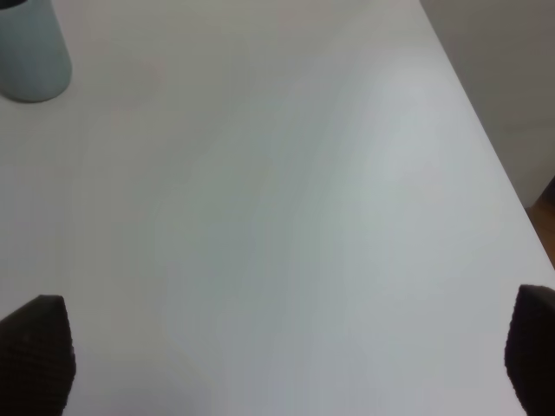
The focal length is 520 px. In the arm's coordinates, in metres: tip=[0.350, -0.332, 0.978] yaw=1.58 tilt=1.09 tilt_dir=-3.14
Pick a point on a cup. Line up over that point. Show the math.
Cup: pixel (30, 52)
Going straight down, the gripper lands: below the picture
Error right in the picture ≈ -0.185 m
Error up in the picture ≈ 0.290 m
Picture right, in the arm's axes = (cos(yaw), sin(yaw)) = (cos(1.58), sin(1.58)) = (-0.009, 1.000)
Picture up, in the arm's axes = (-sin(yaw), cos(yaw)) = (-1.000, -0.009)
Move = error right × picture right + error up × picture up = -0.185 × (-0.009, 1.000) + 0.290 × (-1.000, -0.009) = (-0.288, -0.188) m
Target = tip + move = (0.350, -0.332) + (-0.288, -0.188) = (0.062, -0.520) m
Distance to move = √((-0.288)² + (-0.188)²) = 0.344 m
Lined up to begin with (within 0.02 m)? 0.344 ≥ 0.02, so no
